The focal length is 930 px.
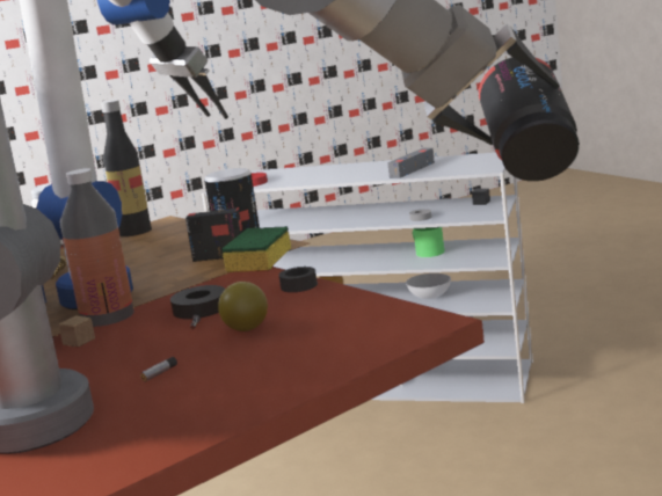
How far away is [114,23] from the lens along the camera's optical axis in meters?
1.418

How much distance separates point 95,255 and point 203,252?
0.856 ft

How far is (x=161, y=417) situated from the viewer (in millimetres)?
879

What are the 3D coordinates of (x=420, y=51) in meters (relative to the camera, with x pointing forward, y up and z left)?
(0.698, 0.148, -0.067)

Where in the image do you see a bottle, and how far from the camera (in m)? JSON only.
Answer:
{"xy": [95, 253], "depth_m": 1.127}

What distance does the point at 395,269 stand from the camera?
8.831 feet

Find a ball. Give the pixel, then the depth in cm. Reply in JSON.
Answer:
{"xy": [242, 306], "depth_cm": 103.9}

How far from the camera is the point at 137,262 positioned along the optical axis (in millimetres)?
1414

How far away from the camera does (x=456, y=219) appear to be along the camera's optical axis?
103.11 inches

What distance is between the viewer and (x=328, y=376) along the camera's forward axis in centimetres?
92.2

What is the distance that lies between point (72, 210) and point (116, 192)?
126 millimetres

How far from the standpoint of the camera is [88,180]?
3.695 feet

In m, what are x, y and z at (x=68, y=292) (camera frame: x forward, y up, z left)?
(1.218, -0.059, 0.346)

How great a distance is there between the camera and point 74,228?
111.7cm
